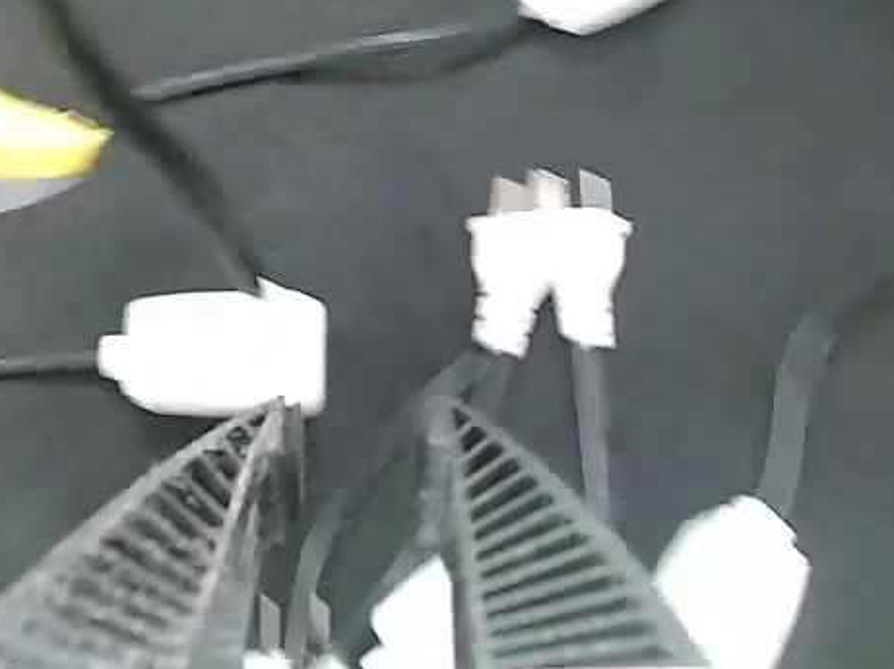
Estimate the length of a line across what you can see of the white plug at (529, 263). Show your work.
Physical span ≈ 4.4 cm
Edges: (474, 266), (623, 258)
Span in the image = √((623 − 474)² + (266 − 258)²) = 149 px
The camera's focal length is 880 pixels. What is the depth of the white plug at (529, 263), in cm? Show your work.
Distance = focal length × physical span ÷ span in the image = 880 × 4.4 ÷ 149 = 26.0 cm
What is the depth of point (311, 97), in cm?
26.9
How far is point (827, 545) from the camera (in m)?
0.24
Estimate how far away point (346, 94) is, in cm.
27.0
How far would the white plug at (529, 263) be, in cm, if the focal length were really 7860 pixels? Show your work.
Distance = focal length × physical span ÷ span in the image = 7860 × 4.4 ÷ 149 = 232.1 cm
